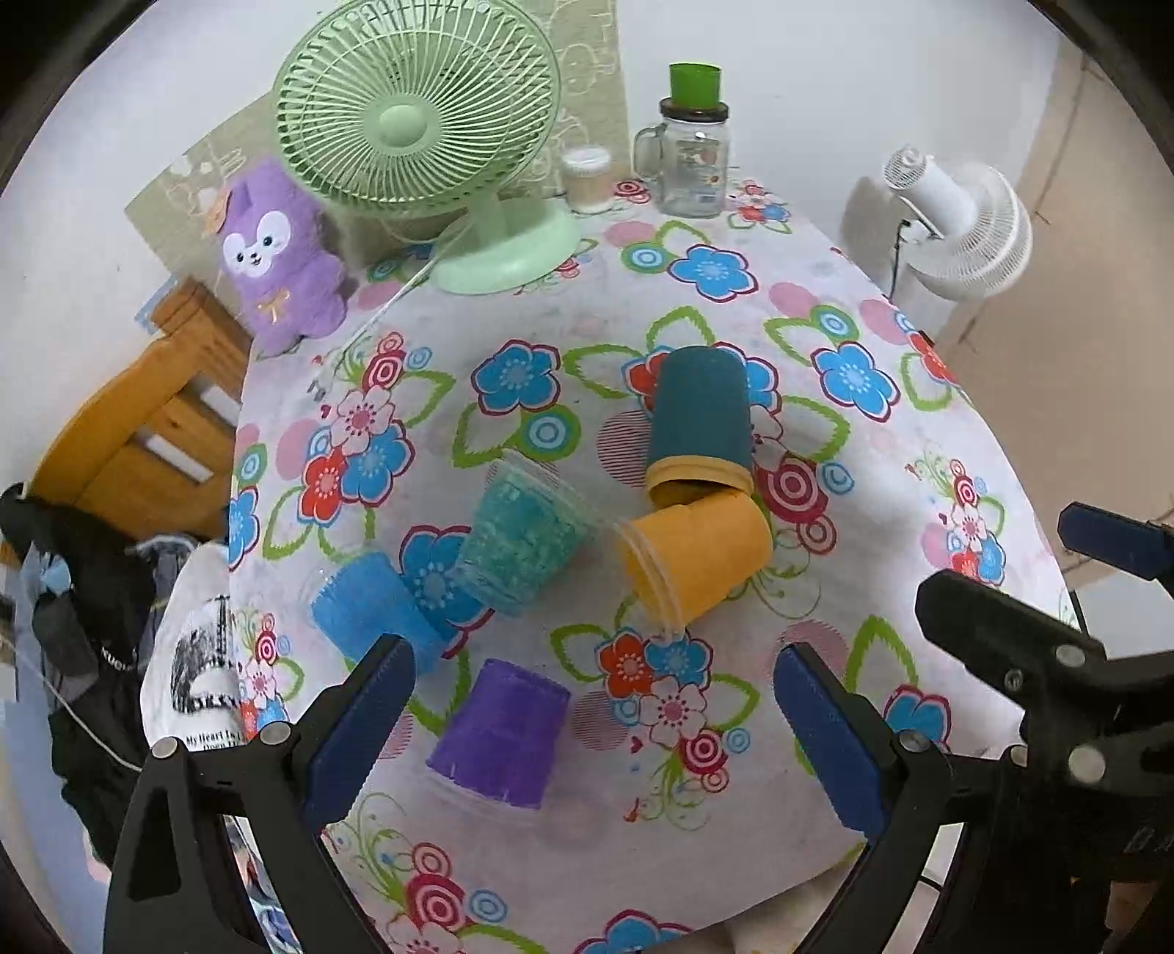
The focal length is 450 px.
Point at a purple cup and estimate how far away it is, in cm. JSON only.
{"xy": [495, 746], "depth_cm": 19.9}
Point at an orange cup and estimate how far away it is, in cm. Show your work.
Location: (687, 555)
Opposite edges: (680, 504), (719, 602)
Apparent size = √((719 − 680)² + (602 − 504)²) = 105 px
Physical size ≈ 5.7 cm
Depth = focal length × physical size ÷ apparent size = 450 × 5.7 ÷ 105 = 24.4 cm
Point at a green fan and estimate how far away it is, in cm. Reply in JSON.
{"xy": [434, 144], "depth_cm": 21.9}
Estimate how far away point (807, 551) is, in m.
0.280
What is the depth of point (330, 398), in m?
0.382
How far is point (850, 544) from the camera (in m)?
0.277
